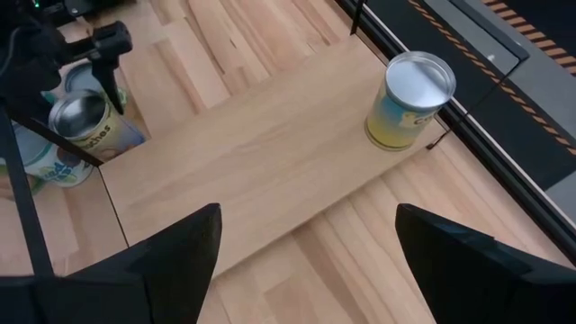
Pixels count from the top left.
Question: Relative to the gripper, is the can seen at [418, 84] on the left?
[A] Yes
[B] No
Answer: [B] No

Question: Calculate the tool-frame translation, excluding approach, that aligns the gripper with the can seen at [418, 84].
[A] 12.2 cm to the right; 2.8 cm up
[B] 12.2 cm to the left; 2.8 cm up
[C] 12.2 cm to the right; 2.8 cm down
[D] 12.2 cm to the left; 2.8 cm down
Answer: [A] 12.2 cm to the right; 2.8 cm up

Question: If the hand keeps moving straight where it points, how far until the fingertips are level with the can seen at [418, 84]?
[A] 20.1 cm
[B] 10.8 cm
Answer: [A] 20.1 cm

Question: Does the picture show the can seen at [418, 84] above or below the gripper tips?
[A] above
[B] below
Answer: [A] above

